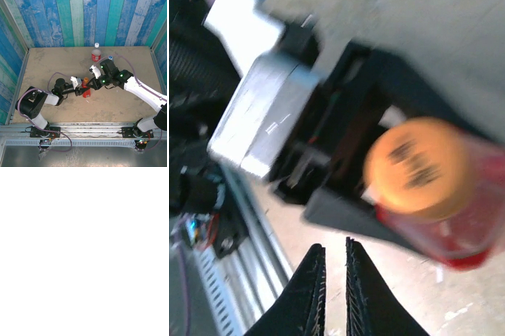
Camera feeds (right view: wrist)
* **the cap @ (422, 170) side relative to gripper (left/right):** right
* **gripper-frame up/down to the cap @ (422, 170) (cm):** up by 3.3
